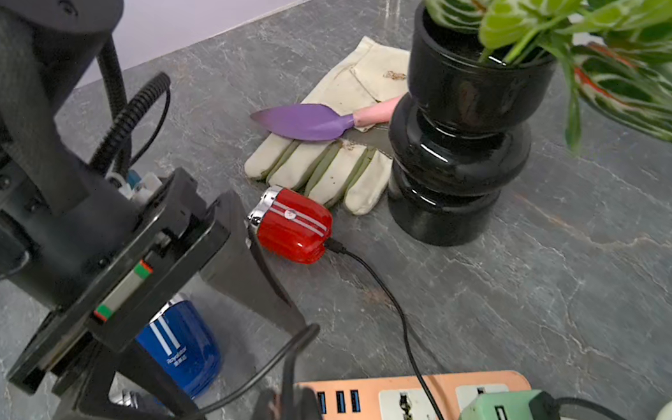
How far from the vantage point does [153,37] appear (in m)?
0.553

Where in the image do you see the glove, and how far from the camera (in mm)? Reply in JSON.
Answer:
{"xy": [328, 173], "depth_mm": 429}

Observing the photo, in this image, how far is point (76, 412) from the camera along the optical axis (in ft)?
0.525

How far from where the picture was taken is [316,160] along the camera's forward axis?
0.435 meters

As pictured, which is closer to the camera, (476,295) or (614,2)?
(614,2)

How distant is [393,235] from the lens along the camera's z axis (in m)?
0.400

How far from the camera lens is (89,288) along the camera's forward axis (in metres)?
0.160

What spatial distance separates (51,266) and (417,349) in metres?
0.265

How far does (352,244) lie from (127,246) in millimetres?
251

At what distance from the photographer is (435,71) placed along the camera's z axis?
27.2 centimetres

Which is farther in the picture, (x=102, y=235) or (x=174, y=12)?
(x=174, y=12)

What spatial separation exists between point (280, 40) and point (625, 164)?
415mm

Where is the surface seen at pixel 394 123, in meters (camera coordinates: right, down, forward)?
(0.044, -0.065, 0.343)

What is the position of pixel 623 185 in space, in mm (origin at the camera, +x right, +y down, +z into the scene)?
(264, -24, 441)

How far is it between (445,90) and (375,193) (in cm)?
15.0

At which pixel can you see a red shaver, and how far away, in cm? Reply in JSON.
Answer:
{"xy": [295, 226], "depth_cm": 36.3}

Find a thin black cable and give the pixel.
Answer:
[264, 368]

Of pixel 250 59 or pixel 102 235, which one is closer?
pixel 102 235

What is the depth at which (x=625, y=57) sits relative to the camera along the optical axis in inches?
7.52

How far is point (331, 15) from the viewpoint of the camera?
0.614 meters
